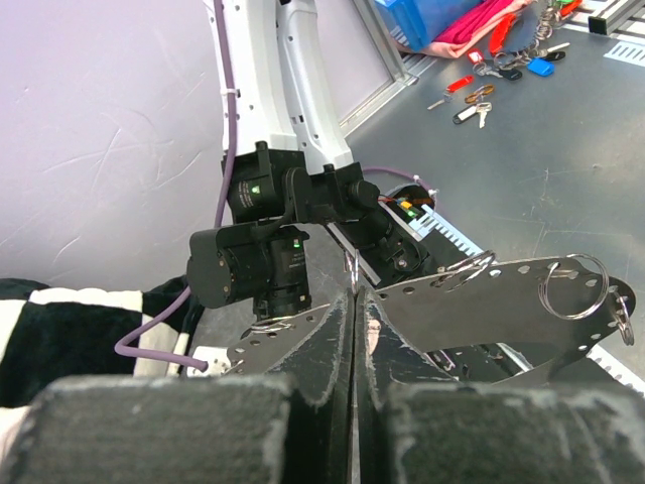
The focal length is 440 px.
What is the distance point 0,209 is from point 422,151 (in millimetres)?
660

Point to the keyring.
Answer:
(544, 291)

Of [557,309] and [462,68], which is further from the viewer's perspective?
[462,68]

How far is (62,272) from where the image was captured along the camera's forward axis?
31.55 inches

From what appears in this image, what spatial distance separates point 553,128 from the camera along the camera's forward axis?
1.861ft

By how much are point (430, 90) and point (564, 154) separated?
306 millimetres

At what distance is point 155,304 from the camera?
2.355ft

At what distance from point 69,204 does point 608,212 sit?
0.786 m

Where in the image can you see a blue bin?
(431,14)

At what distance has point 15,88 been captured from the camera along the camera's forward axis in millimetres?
638

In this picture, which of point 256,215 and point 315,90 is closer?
point 256,215

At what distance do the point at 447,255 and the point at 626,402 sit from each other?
0.530 m

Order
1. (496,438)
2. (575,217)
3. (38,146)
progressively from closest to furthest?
1. (496,438)
2. (575,217)
3. (38,146)

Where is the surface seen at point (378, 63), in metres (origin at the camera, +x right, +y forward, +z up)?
(0.107, 0.820, 0.340)

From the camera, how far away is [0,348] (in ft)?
1.871

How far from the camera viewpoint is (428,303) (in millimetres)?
158

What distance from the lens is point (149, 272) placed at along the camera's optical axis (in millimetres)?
869

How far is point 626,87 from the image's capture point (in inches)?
21.28

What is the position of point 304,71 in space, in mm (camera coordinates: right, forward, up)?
(-19, 488, 190)
